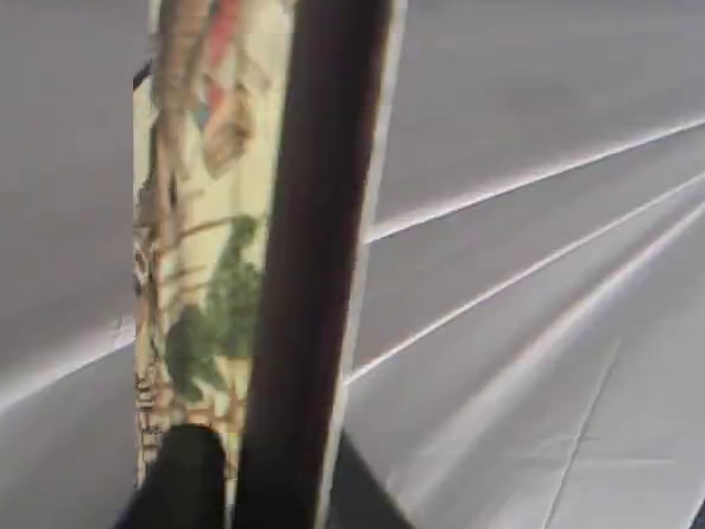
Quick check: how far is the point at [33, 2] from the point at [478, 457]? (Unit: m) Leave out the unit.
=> 0.88
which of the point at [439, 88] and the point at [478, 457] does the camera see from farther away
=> point at [478, 457]
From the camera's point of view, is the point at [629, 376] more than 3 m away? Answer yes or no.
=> No.
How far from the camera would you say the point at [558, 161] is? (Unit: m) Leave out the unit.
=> 1.34
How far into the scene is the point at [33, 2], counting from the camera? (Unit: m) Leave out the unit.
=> 1.15
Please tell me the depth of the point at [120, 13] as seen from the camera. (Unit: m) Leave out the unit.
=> 1.17
